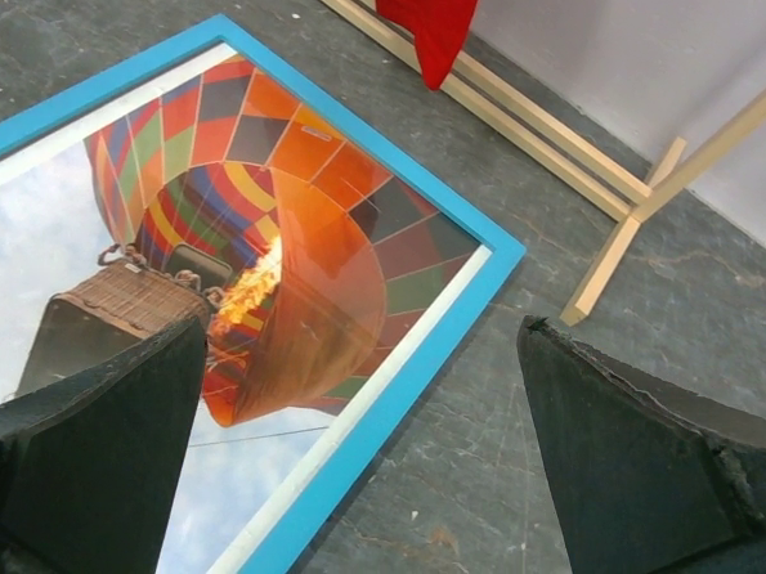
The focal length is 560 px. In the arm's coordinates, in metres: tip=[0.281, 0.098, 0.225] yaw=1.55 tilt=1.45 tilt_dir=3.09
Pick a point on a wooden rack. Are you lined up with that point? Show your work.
Wooden rack: at (628, 197)
Where the gripper would land if it went straight down: (270, 479)
Offset right in the image ≈ 0.289 m
Offset up in the image ≈ 0.246 m
Image right, in the arm's axes = (cos(yaw), sin(yaw)) = (cos(1.55), sin(1.55)) = (0.021, 1.000)
Image up, in the arm's axes = (-sin(yaw), cos(yaw)) = (-1.000, 0.021)
Move = offset right · image right + offset up · image up = 0.289 · (0.021, 1.000) + 0.246 · (-1.000, 0.021) = (-0.240, 0.294) m
Target = tip + move = (0.281, 0.098) + (-0.240, 0.294) = (0.041, 0.392) m
Distance to move = √((-0.240)² + 0.294²) = 0.380 m
Lined up (within 0.02 m)? 0.380 ≥ 0.02, so no
